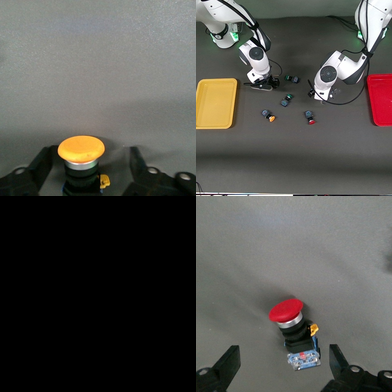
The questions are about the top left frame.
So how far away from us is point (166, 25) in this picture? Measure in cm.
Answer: Maybe 14.3 centimeters.
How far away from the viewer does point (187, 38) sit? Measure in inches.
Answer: That's 5.7 inches.
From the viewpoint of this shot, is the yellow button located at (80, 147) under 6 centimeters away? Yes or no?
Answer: No
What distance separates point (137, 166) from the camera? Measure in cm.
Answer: Around 11.9 centimeters.
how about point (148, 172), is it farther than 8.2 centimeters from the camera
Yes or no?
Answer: Yes
